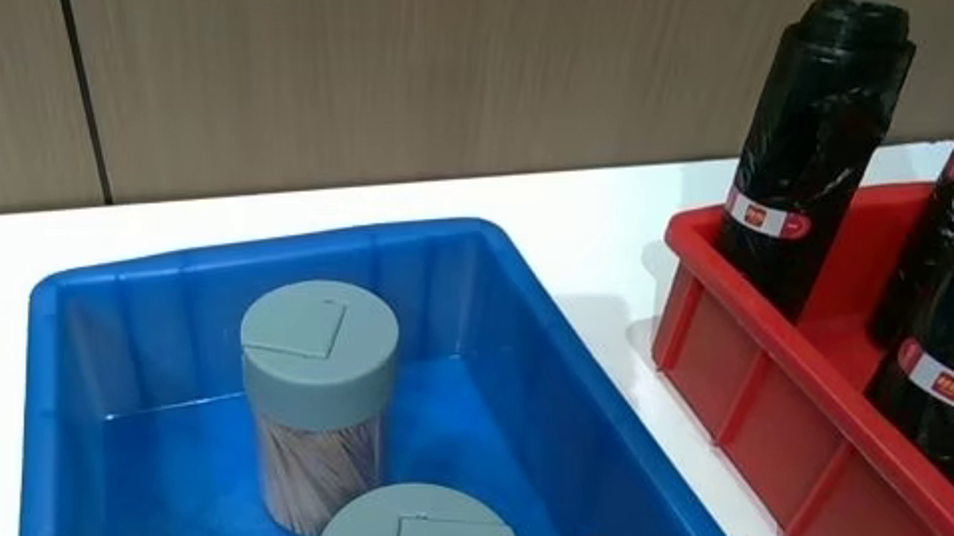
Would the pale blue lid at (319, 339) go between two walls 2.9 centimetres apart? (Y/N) N
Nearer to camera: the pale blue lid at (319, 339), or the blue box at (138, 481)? pale blue lid
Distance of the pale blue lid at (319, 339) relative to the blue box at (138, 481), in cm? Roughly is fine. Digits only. 11
